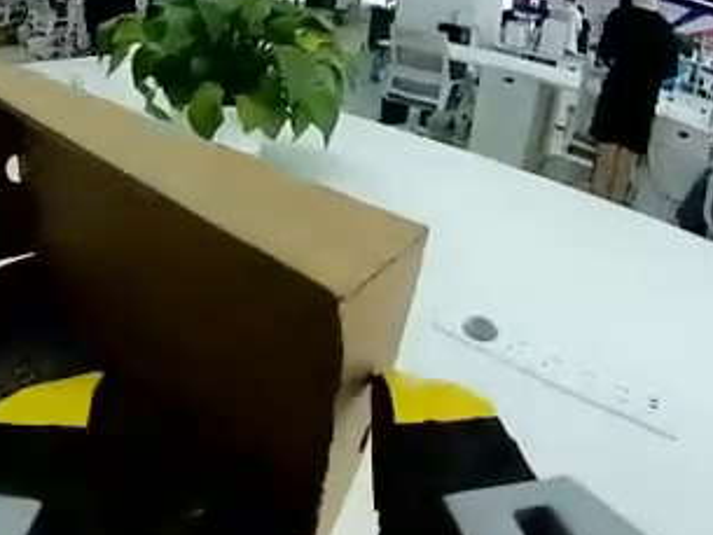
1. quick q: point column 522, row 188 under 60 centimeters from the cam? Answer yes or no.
No.
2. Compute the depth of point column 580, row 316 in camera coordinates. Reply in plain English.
Roughly 55.6 centimeters.
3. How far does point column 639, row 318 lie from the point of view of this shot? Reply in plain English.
56.3 centimeters.
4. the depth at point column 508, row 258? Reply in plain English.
65.7 centimeters, roughly.
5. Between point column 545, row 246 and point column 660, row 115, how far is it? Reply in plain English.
It comes to 238.5 centimeters.
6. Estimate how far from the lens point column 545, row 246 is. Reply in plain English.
It's about 70.5 centimeters away.
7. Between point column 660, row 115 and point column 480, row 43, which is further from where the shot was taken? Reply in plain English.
Point column 480, row 43, by depth.
